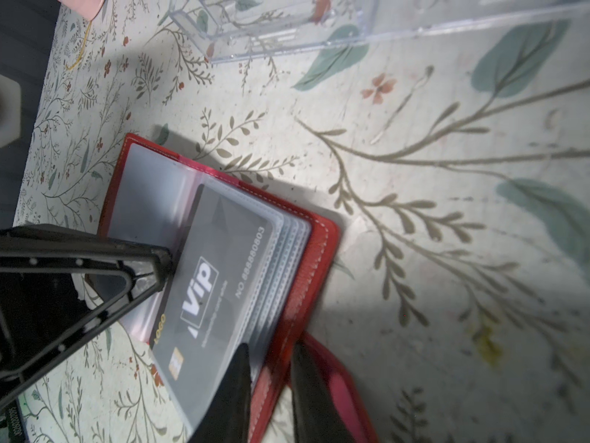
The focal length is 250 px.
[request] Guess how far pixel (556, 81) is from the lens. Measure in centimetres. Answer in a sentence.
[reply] The estimated depth of pixel (556, 81) from the camera is 7.1 cm.
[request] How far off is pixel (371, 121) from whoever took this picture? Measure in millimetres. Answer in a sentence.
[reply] The distance from the camera to pixel (371, 121) is 95 mm.
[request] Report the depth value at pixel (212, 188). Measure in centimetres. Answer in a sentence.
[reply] In camera coordinates, pixel (212, 188) has a depth of 11.4 cm.
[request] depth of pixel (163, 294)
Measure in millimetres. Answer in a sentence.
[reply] The camera sees pixel (163, 294) at a depth of 125 mm.
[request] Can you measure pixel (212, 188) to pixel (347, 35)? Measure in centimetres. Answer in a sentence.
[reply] The segment joining pixel (212, 188) and pixel (347, 35) has a length of 8.4 cm.
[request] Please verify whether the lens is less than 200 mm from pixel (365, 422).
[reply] Yep
